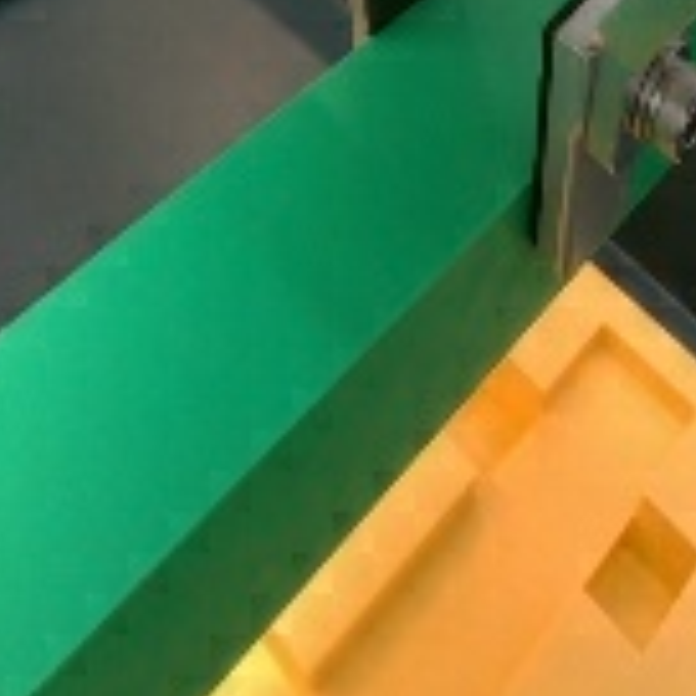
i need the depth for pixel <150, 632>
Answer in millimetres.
The camera is 101 mm from pixel <150, 632>.
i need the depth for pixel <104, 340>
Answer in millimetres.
The depth is 109 mm.
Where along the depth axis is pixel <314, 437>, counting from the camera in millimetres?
That's 109 mm.
